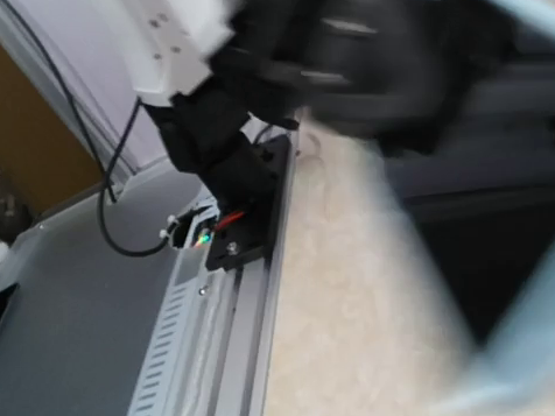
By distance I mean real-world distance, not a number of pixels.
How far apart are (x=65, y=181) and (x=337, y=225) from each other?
1.40 m

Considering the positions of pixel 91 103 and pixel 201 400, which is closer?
pixel 201 400

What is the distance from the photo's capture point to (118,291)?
0.61 m

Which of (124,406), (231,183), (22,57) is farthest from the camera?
(22,57)

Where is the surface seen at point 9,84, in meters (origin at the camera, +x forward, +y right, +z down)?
(1.568, -0.750, -0.341)

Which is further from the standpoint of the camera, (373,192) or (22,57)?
(22,57)

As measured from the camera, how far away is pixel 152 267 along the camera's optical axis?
0.62 m

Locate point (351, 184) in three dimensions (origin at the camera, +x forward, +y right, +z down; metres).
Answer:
(0.535, 0.067, -0.021)

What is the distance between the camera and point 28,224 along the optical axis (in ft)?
3.16

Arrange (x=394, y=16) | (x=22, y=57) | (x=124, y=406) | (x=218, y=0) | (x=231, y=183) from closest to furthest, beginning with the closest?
(x=394, y=16) → (x=218, y=0) → (x=124, y=406) → (x=231, y=183) → (x=22, y=57)

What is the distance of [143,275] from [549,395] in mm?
432

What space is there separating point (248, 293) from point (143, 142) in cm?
41.3

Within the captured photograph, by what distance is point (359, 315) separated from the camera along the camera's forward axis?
407 millimetres

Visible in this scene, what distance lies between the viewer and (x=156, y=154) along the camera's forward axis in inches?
33.32

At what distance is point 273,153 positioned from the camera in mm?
652

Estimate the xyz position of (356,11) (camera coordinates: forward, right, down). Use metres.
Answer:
(0.192, 0.026, -0.066)

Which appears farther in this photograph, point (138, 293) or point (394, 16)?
point (138, 293)

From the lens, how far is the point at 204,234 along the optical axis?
60.7 centimetres

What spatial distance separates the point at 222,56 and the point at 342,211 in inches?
7.90

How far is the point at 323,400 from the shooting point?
367 millimetres

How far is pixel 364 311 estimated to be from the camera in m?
0.41

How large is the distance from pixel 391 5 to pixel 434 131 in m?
0.06

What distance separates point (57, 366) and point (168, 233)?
0.18 meters
